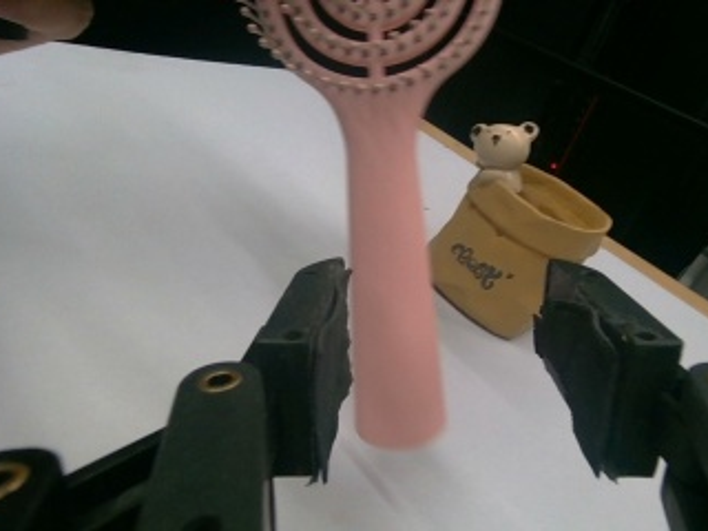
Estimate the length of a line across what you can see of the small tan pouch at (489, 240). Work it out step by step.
Actual span ≈ 9.7 cm
Opposite edges: (442, 296), (547, 173)
Apparent span = √((547 − 442)² + (296 − 173)²) = 162 px
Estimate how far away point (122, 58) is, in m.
0.420
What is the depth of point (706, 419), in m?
0.060
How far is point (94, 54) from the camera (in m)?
0.406
